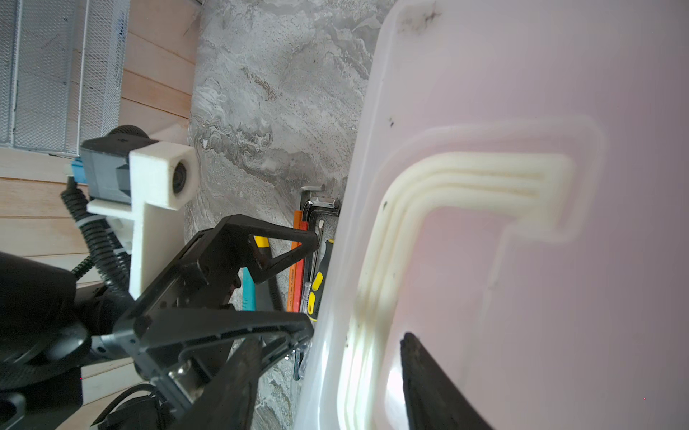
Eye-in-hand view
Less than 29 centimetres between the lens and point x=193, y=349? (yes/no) Yes
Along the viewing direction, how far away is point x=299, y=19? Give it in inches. 12.7 inches
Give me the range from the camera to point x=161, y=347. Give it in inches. 4.6 inches
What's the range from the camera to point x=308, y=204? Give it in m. 0.290 metres
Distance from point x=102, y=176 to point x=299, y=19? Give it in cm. 30.7 centimetres
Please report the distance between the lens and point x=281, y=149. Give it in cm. 33.9 centimetres
